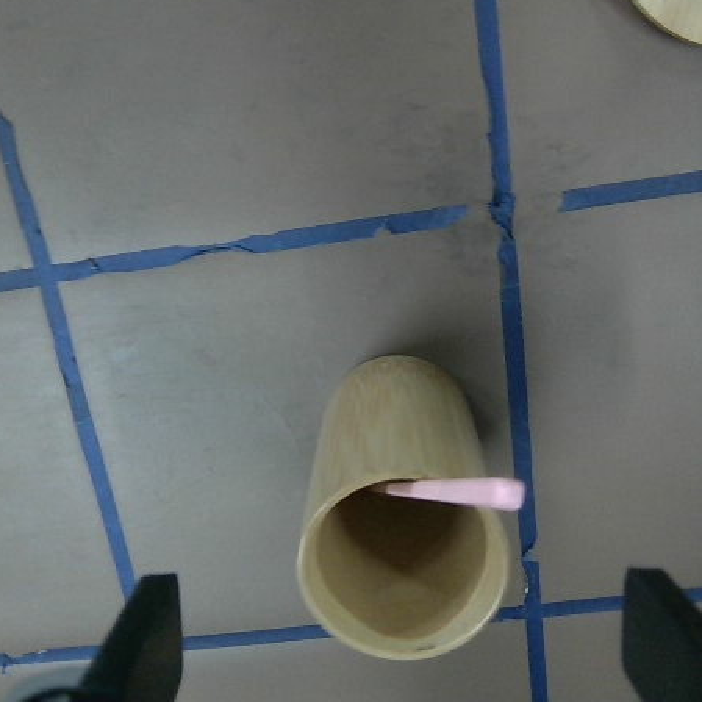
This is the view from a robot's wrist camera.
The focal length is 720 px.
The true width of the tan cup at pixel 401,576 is 7.9 cm.
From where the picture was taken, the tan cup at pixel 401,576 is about 32.8 cm away.
